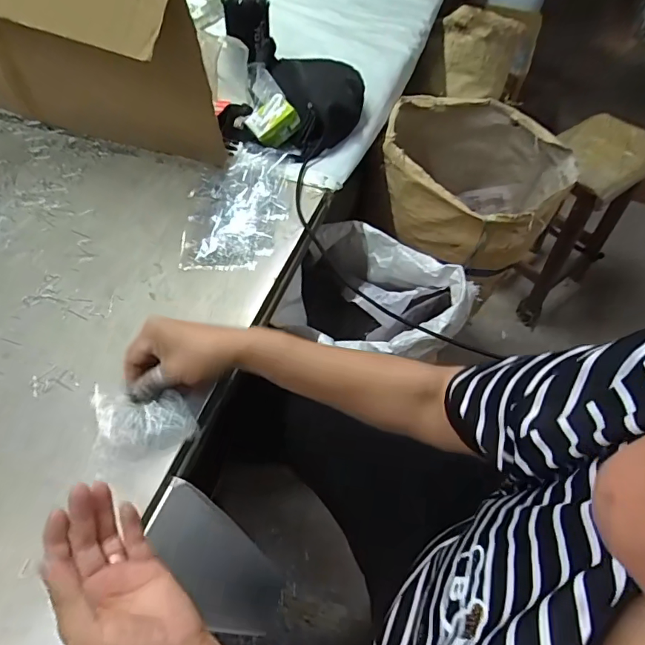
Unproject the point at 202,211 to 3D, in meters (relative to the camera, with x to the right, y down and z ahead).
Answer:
(-0.170, -0.158, 0.649)

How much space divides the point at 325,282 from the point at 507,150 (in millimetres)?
573

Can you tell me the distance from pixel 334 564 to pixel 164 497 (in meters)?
0.76

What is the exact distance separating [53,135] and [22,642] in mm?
736

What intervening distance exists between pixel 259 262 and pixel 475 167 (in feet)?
2.48

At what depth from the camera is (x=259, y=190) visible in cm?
66.6

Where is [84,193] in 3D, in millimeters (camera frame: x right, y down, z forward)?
(-355, -193, 680)

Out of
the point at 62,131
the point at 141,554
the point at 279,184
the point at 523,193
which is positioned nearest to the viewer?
the point at 141,554

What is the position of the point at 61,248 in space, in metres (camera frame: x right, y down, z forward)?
(-0.344, -0.097, 0.603)

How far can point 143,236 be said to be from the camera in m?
0.63

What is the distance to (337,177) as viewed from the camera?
2.351 feet

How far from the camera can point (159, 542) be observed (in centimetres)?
41.8

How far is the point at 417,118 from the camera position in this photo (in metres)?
1.01

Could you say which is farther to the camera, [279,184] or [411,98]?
[411,98]

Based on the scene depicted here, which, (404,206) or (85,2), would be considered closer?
(85,2)

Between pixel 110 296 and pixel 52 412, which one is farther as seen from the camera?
pixel 110 296

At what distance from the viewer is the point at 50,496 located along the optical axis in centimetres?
41.9

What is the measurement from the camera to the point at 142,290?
1.851 ft

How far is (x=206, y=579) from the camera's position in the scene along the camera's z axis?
432mm

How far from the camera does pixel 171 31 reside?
0.54 meters

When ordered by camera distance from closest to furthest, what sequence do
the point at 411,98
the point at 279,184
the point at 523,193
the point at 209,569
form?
1. the point at 209,569
2. the point at 279,184
3. the point at 411,98
4. the point at 523,193

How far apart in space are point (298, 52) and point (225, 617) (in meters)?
1.14

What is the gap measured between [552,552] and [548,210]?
717 millimetres
